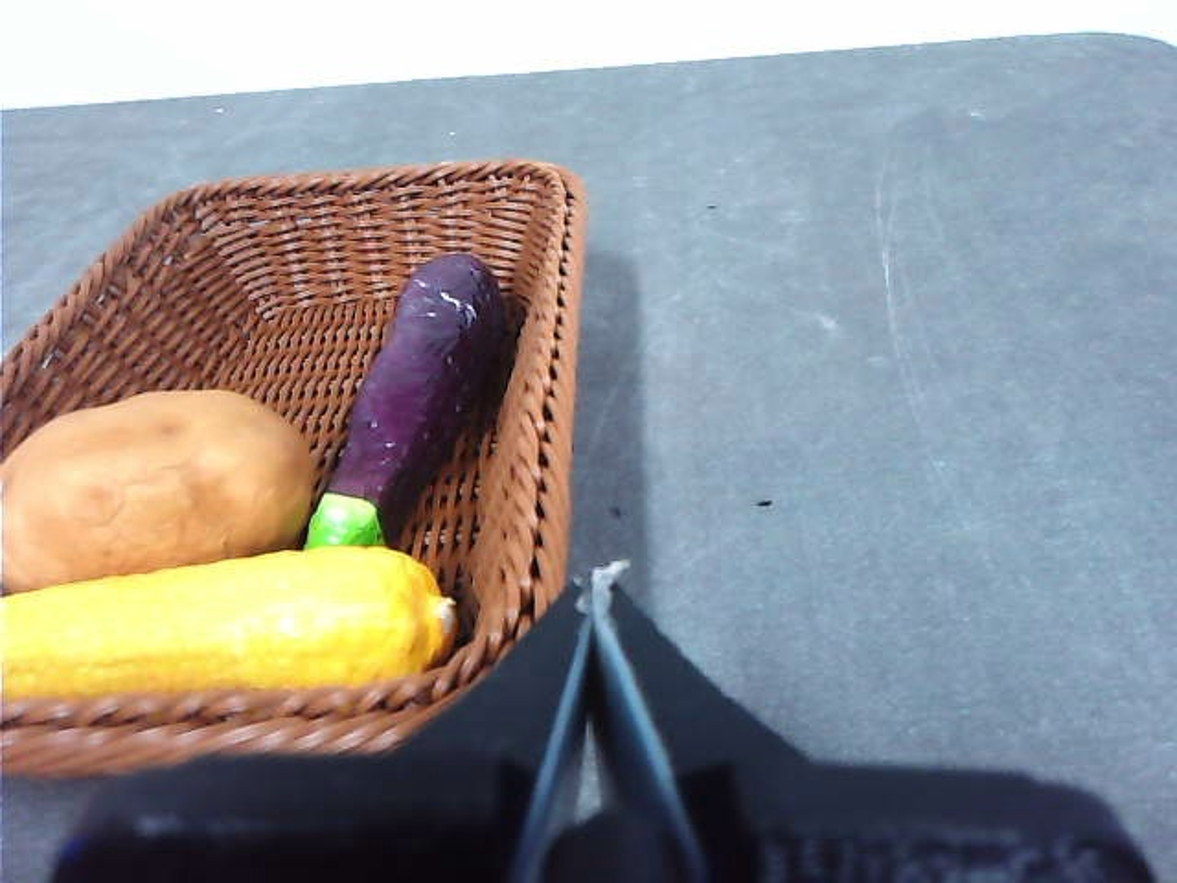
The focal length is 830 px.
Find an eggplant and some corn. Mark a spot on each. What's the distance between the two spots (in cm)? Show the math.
Eggplant: at (431, 372), depth ≈ 28.4 cm
Corn: at (333, 615), depth ≈ 20.0 cm
Offset across the image ≈ 6.6 cm
Depth offset = 28.4 − 20.0 = 8.4 cm
Distance = √(offset across the image² + depth offset²) = √(6.6² + 8.4²) = 10.7 cm
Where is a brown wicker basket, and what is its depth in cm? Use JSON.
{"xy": [254, 286], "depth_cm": 38.9}
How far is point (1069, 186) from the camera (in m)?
0.453
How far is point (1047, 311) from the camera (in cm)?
36.4
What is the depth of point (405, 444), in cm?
26.7
